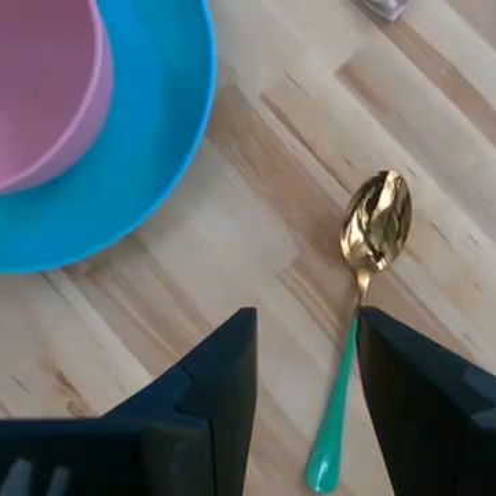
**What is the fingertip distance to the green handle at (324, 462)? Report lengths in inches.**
8.4 in

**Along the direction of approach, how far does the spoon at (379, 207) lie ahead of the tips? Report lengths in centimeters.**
16.4 cm

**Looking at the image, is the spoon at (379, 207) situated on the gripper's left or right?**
right

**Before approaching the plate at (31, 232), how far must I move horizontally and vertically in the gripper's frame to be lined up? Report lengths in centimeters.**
left: 16.9 cm; down: 3.7 cm

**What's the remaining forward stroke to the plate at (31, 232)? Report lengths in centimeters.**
18.6 cm

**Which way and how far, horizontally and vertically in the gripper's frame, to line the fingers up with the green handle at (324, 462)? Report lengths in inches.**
right: 1.0 in; down: 6.8 in

